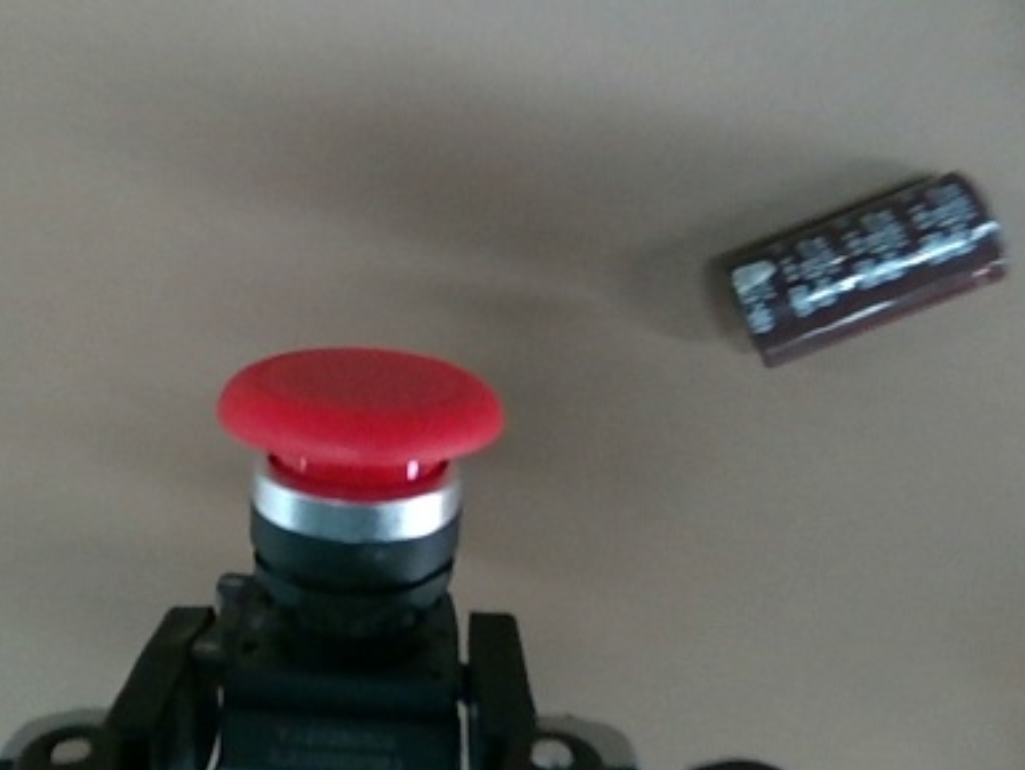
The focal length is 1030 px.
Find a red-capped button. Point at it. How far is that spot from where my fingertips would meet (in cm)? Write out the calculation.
Where the fingertips would meet: pixel (345, 675), depth ≈ 16.4 cm
Red-capped button: pixel (350, 422), depth ≈ 14.0 cm
Ahead = object depth - fingertip depth = 14.0 - 16.4 = -2.4 cm
Right of the fingertips ≈ 0.2 cm
Down from the fingertips ≈ -4.3 cm
Straight-line distance = sqrt(ahead^2 + right^2 + down^2) = sqrt((-2.4)^2 + 0.2^2 + (-4.3)^2) = 4.9 cm
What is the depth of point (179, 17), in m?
0.270
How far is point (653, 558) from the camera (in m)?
0.311
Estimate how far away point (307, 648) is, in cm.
14.4
